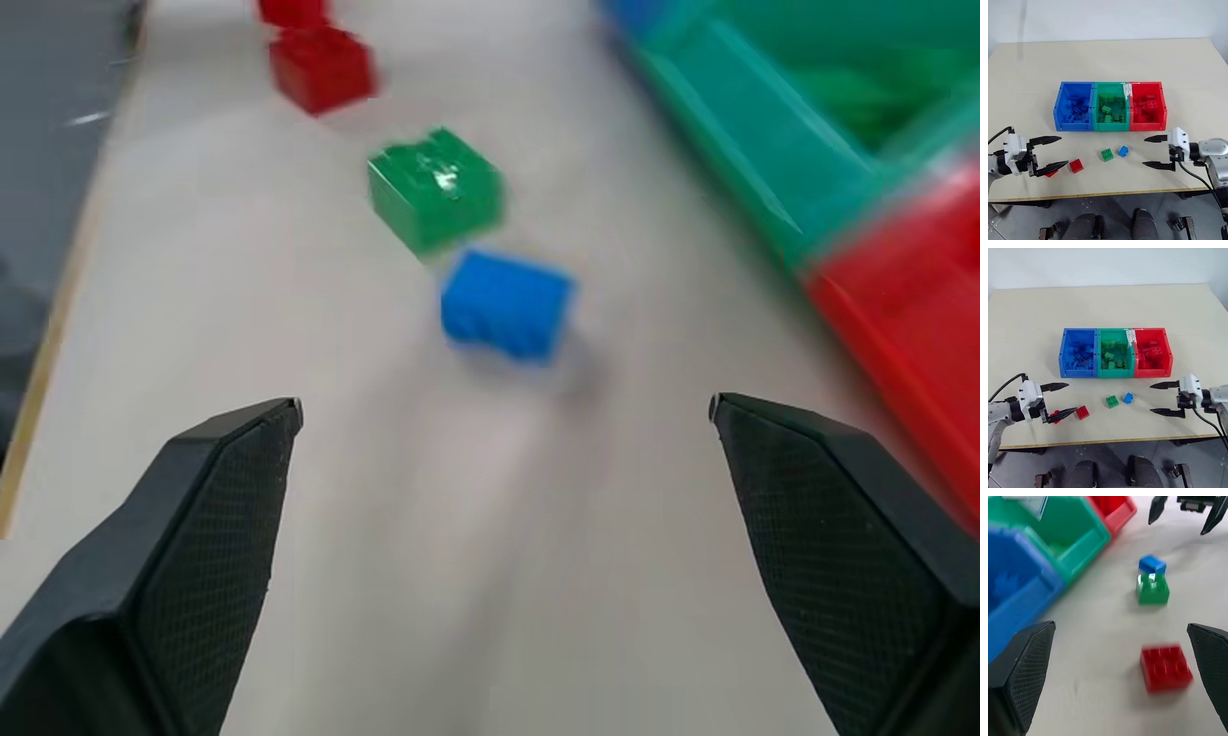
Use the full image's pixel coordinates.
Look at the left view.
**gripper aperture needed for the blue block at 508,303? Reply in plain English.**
3.3 centimetres wide.

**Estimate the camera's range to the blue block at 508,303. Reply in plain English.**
Its depth is about 15.9 centimetres.

